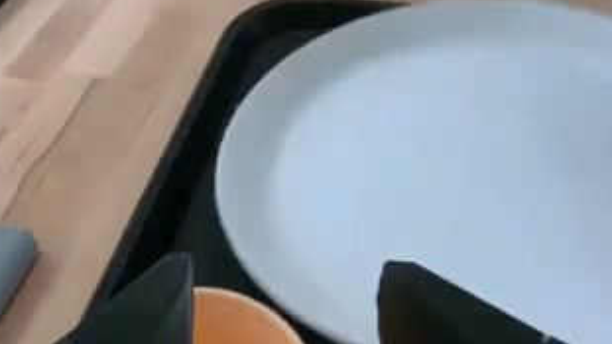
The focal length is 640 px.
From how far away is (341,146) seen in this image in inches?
14.88

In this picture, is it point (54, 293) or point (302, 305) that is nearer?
point (302, 305)

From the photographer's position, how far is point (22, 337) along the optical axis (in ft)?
1.06

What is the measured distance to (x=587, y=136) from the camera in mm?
361

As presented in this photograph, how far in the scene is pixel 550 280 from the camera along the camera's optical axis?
312mm

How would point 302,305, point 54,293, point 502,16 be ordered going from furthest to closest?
point 502,16
point 54,293
point 302,305

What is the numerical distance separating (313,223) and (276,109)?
7.8 centimetres

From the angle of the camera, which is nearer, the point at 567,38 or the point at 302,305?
the point at 302,305

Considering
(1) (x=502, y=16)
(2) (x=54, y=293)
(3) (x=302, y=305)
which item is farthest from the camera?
(1) (x=502, y=16)

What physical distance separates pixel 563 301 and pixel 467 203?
72mm

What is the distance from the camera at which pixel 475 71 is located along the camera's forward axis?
15.59 inches

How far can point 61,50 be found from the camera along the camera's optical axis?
0.49 meters

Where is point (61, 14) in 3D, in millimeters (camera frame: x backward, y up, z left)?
(-525, 135, 210)

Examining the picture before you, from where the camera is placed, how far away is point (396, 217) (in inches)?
13.70

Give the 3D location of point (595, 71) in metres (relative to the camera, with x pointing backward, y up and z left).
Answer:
(-0.382, 0.057, -0.162)

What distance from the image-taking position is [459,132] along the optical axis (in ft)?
1.24

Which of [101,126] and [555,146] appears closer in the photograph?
[555,146]

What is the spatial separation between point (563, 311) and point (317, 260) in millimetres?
113

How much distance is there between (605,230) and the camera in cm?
32.5

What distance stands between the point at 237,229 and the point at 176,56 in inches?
8.51

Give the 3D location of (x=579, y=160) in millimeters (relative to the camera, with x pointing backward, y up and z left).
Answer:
(-354, 6, -142)

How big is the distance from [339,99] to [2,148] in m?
0.23

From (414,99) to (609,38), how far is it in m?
0.11
